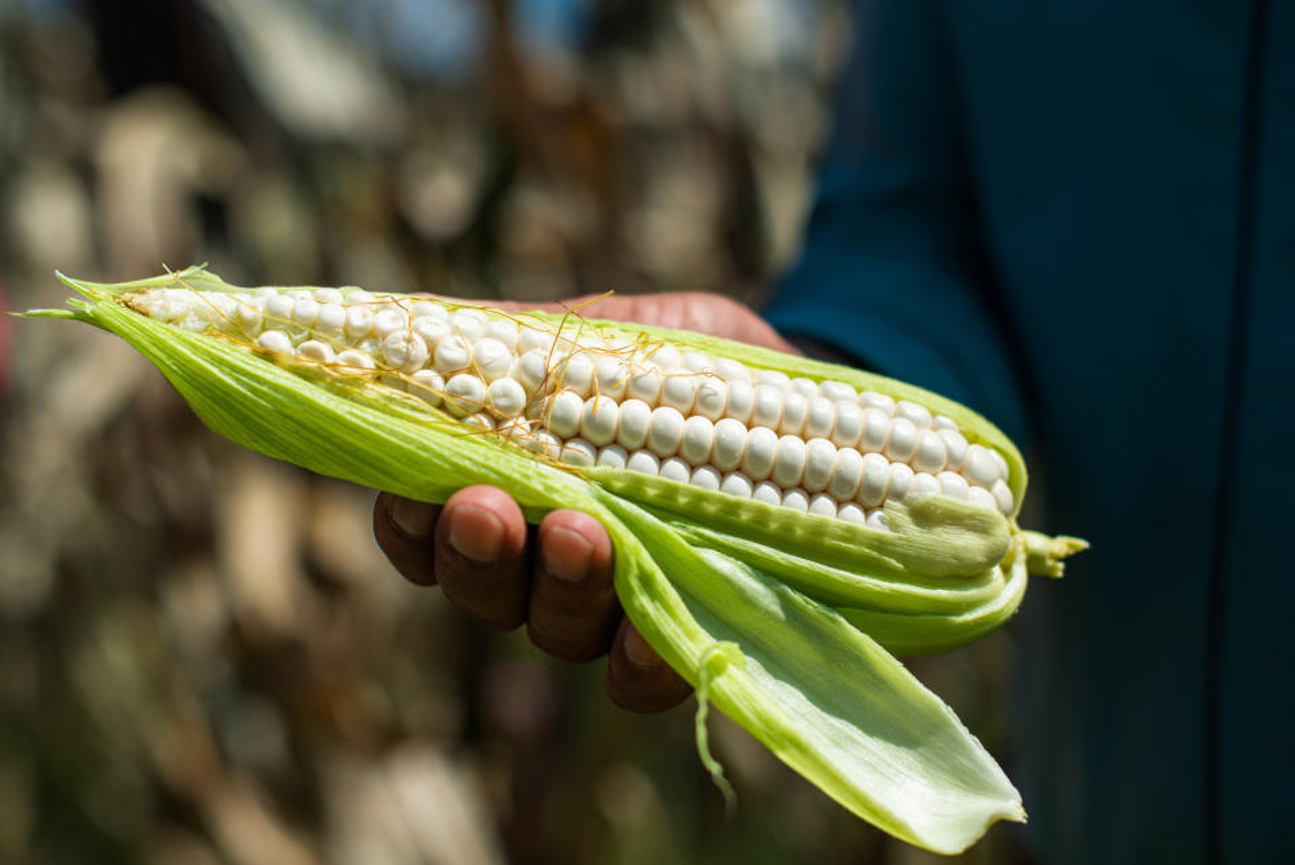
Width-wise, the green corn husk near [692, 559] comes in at 67 mm.
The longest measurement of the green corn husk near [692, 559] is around 230 mm.
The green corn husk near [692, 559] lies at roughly 221 mm from the camera.
